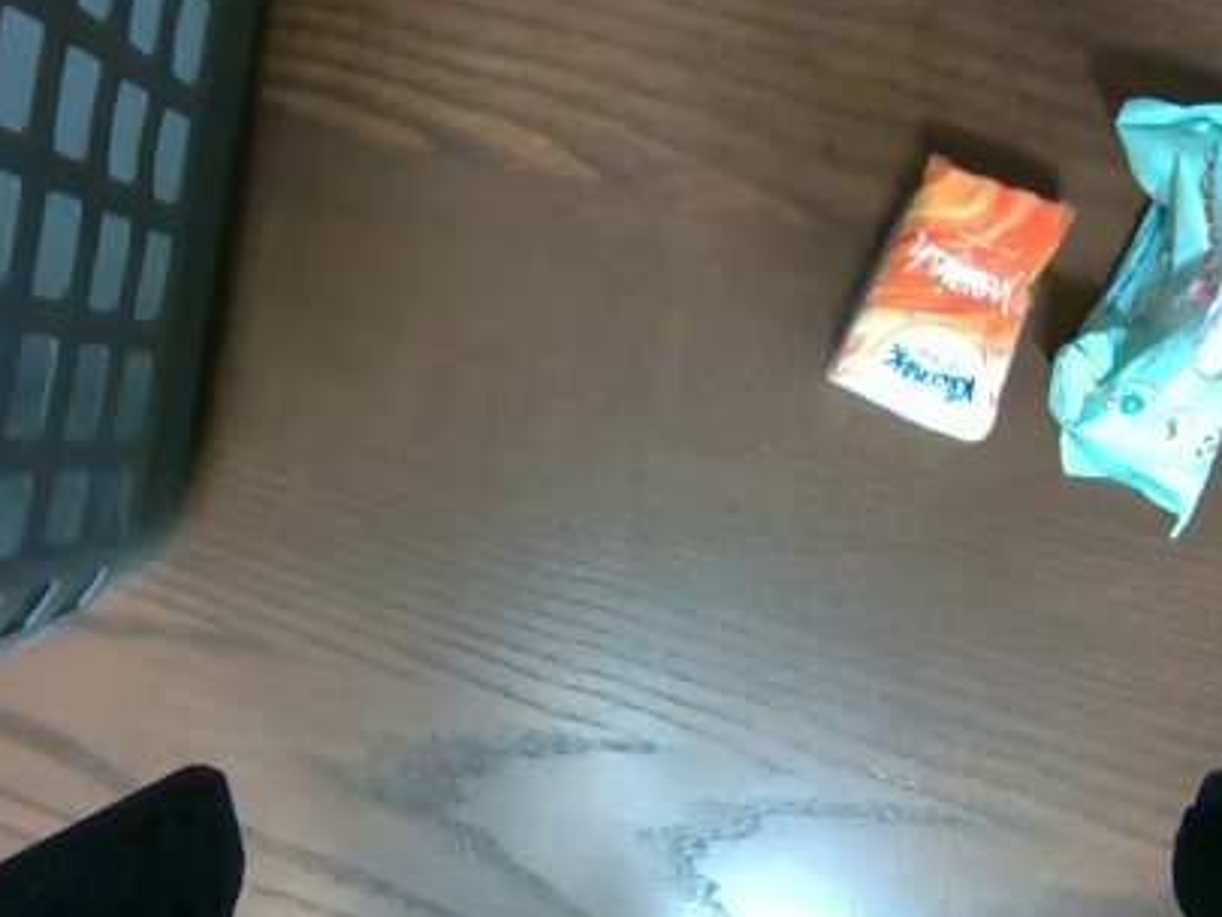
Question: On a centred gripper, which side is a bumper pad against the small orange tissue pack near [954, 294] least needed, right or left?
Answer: left

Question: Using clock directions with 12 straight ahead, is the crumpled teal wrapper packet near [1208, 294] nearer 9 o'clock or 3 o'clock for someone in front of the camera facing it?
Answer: 9 o'clock

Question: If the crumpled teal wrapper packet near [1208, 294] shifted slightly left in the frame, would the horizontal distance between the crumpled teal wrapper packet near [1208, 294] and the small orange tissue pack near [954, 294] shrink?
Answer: yes

